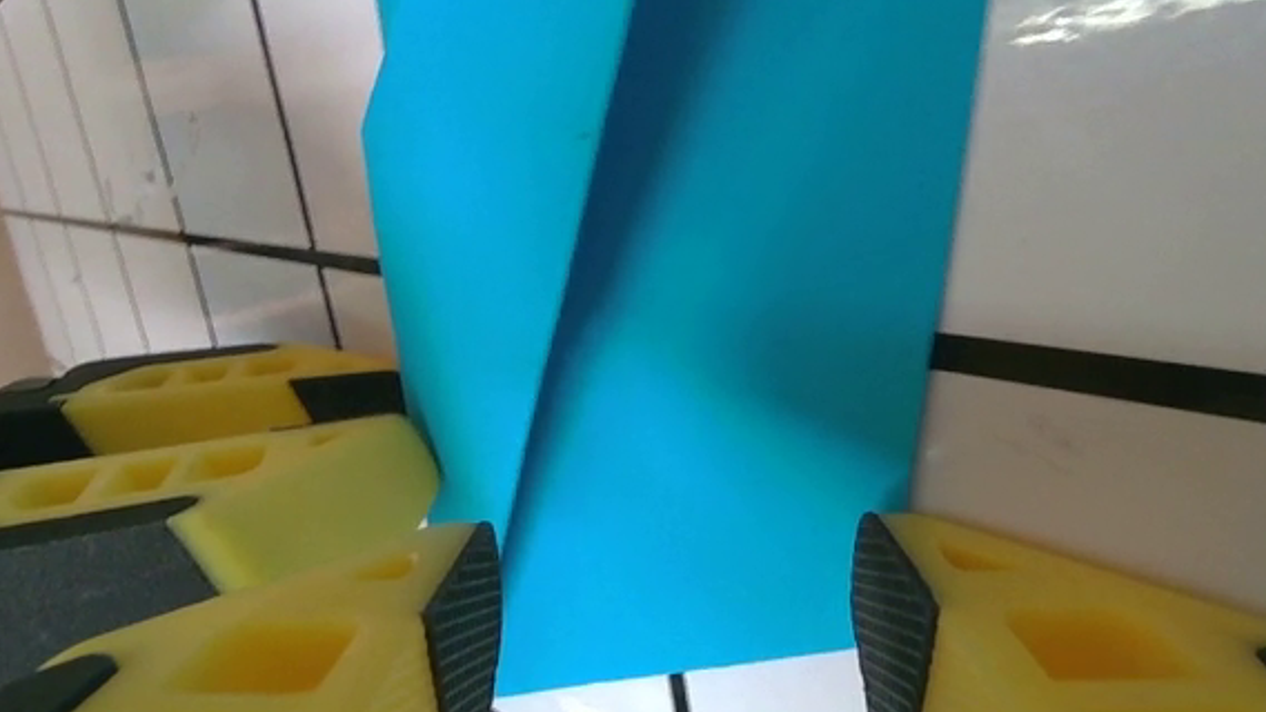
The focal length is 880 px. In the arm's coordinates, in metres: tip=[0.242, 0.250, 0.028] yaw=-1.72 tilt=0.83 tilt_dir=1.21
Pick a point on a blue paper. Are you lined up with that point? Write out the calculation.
Blue paper: pixel (670, 383)
Spot straight below the gripper: (777, 499)
Error right in the image ≈ -0.016 m
Error up in the image ≈ 0.010 m
Image right, in the arm's axes = (cos(yaw), sin(yaw)) = (cos(-1.72), sin(-1.72)) = (-0.149, -0.989)
Image up, in the arm's axes = (-sin(yaw), cos(yaw)) = (0.989, -0.149)
Move = error right · image right + error up · image up = -0.016 · (-0.149, -0.989) + 0.010 · (0.989, -0.149) = (0.012, 0.014) m
Goal = tip + move = (0.242, 0.250) + (0.012, 0.014) = (0.254, 0.264) m
Distance to move = √(0.012² + 0.014²) = 0.018 m
Lined up (within 0.02 m)? 0.018 < 0.02, so yes
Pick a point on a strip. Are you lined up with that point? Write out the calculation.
Strip: pixel (1204, 390)
Spot straight below the gripper: (777, 499)
Error right in the image ≈ 0.040 m
Error up in the image ≈ 0.028 m
Image right, in the arm's axes = (cos(yaw), sin(yaw)) = (cos(-1.72), sin(-1.72)) = (-0.149, -0.989)
Image up, in the arm's axes = (-sin(yaw), cos(yaw)) = (0.989, -0.149)
Move = error right · image right + error up · image up = 0.040 · (-0.149, -0.989) + 0.028 · (0.989, -0.149) = (0.022, -0.044) m
Goal = tip + move = (0.242, 0.250) + (0.022, -0.044) = (0.264, 0.206) m
Distance to move = √(0.022² + (-0.044)²) = 0.049 m
Lined up (within 0.02 m)? 0.049 ≥ 0.02, so no
